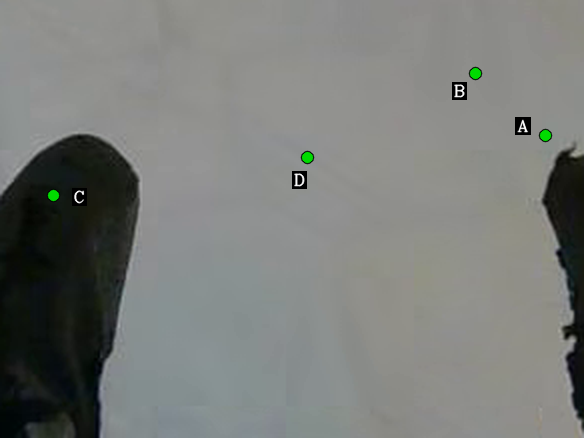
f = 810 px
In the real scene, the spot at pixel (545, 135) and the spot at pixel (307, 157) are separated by 11.4 centimeters, point to point.
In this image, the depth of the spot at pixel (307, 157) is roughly 35.9 centimeters.
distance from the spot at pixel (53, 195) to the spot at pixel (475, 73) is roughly 34.3 centimeters
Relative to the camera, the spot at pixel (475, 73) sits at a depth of 40.0 centimeters.
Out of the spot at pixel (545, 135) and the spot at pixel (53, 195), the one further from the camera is the spot at pixel (545, 135).
